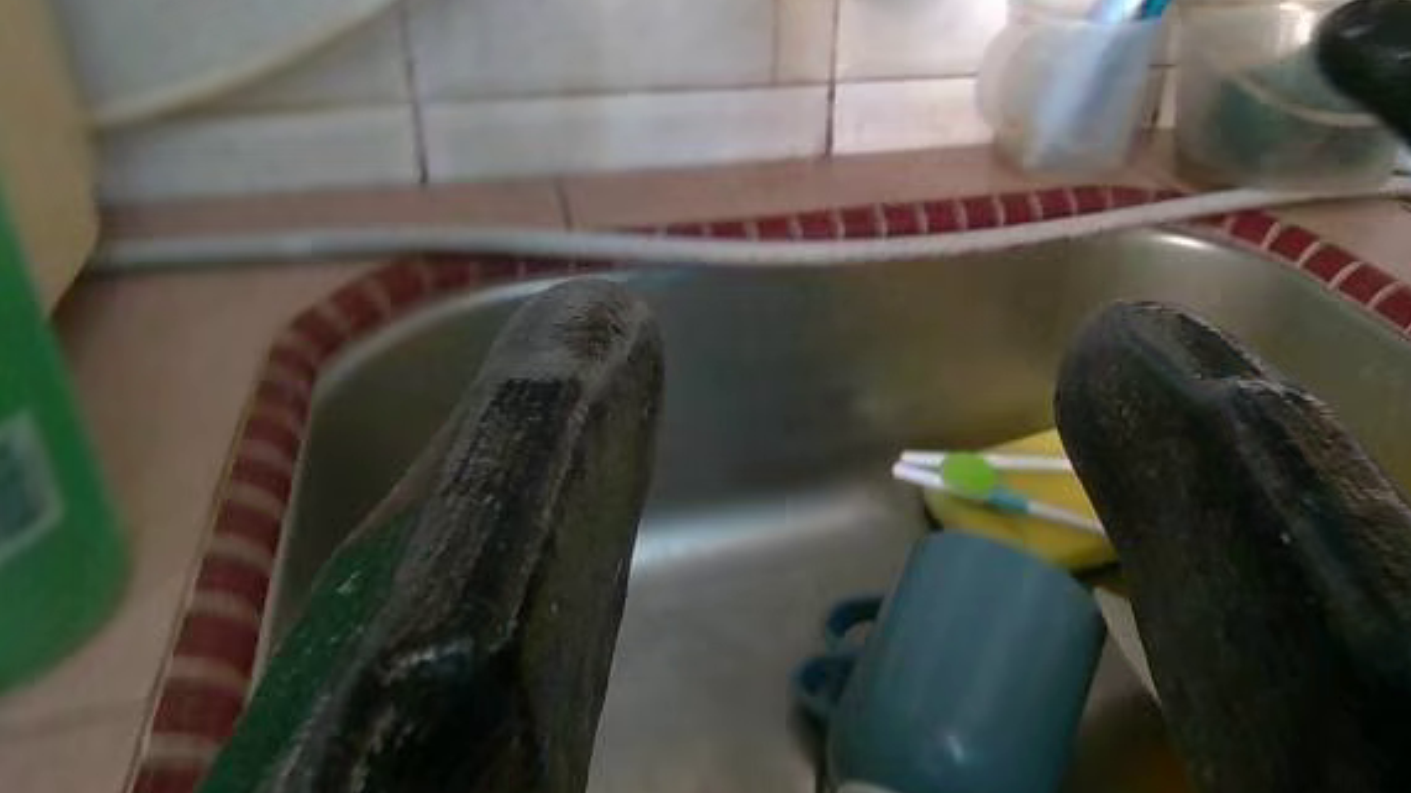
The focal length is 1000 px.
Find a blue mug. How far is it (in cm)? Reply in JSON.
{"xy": [947, 712], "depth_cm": 32.9}
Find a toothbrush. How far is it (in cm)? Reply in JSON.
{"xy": [969, 482], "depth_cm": 45.6}
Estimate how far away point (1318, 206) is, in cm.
46.4
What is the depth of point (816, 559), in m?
0.451
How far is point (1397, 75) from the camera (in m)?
0.189
